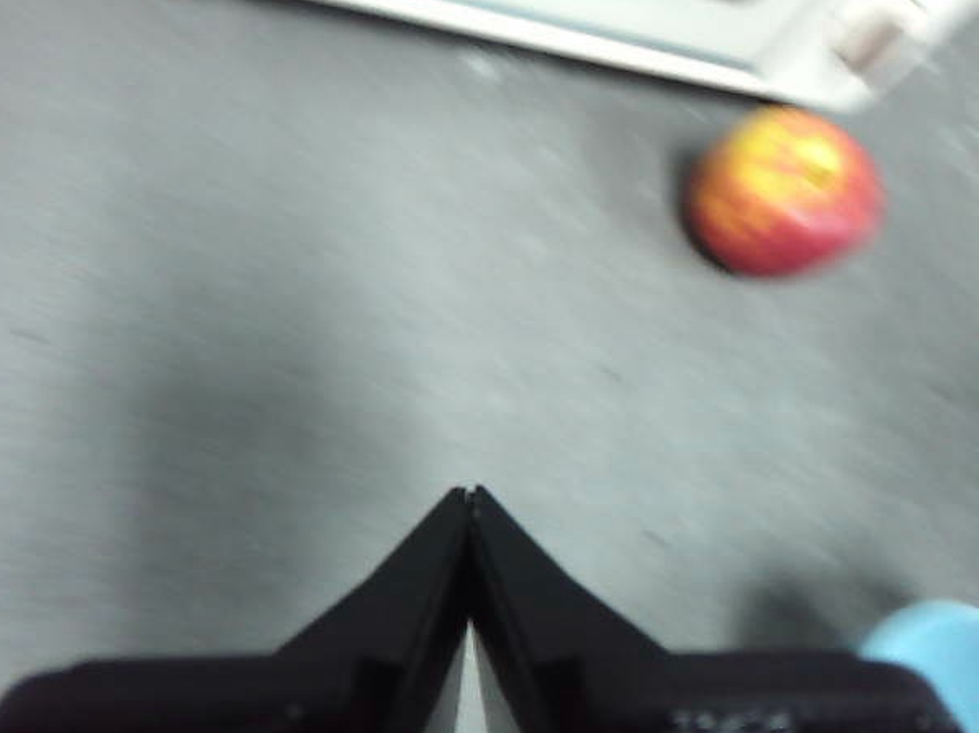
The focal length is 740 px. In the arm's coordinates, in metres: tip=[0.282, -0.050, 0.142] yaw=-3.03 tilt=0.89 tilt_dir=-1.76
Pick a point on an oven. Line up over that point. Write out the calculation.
Oven: pixel (619, 25)
Where the gripper would land: (333, 620)
Offset right in the picture: about 0.104 m
Offset up in the picture: about 0.264 m
Picture right, in the arm's axes = (cos(yaw), sin(yaw)) = (cos(-3.03), sin(-3.03)) = (-0.994, -0.111)
Picture up, in the arm's axes = (-sin(yaw), cos(yaw)) = (0.111, -0.994)
Move = offset right * picture right + offset up * picture up = 0.104 * (-0.994, -0.111) + 0.264 * (0.111, -0.994) = (-0.074, -0.274) m
New position = tip + move = (0.282, -0.050) + (-0.074, -0.274) = (0.208, -0.324) m
Distance to move = sqrt((-0.074)^2 + (-0.274)^2) = 0.284 m
Already lined up (within 0.02 m)? 0.284 >= 0.02, so no
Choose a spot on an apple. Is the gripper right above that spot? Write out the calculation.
Apple: pixel (783, 190)
Where the gripper would land: (333, 620)
Offset right in the picture: about 0.170 m
Offset up in the picture: about 0.176 m
Picture right, in the arm's axes = (cos(yaw), sin(yaw)) = (cos(-3.03), sin(-3.03)) = (-0.994, -0.111)
Picture up, in the arm's axes = (-sin(yaw), cos(yaw)) = (0.111, -0.994)
Move = offset right * picture right + offset up * picture up = 0.170 * (-0.994, -0.111) + 0.176 * (0.111, -0.994) = (-0.149, -0.194) m
New position = tip + move = (0.282, -0.050) + (-0.149, -0.194) = (0.133, -0.244) m
Distance to move = sqrt((-0.149)^2 + (-0.194)^2) = 0.245 m
Lined up (within 0.02 m)? 0.245 >= 0.02, so no
